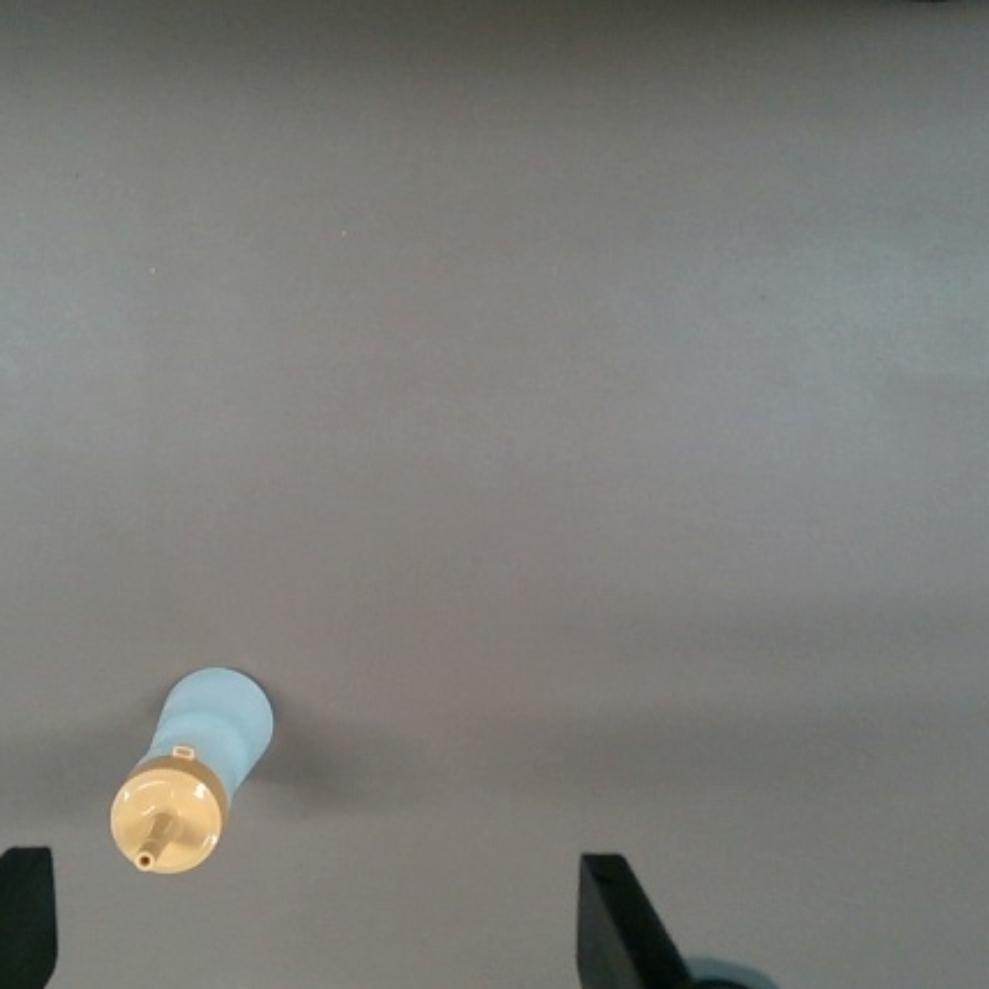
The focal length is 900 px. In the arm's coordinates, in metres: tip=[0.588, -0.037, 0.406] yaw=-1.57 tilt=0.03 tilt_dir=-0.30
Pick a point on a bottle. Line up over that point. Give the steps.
Bottle: at (192, 777)
Spot straight below the gripper: (354, 584)
Error right in the image ≈ -0.075 m
Error up in the image ≈ -0.071 m
Image right, in the arm's axes = (cos(yaw), sin(yaw)) = (cos(-1.57), sin(-1.57)) = (0.001, -1.000)
Image up, in the arm's axes = (-sin(yaw), cos(yaw)) = (1.000, 0.001)
Move = error right × image right + error up × image up = -0.075 × (0.001, -1.000) + (-0.071) × (1.000, 0.001) = (-0.071, 0.075) m
Target = tip + move = (0.588, -0.037) + (-0.071, 0.075) = (0.517, 0.038) m
Length of the move = √((-0.071)² + 0.075²) = 0.103 m
Lined up before the move (within 0.02 m)? 0.103 ≥ 0.02, so no
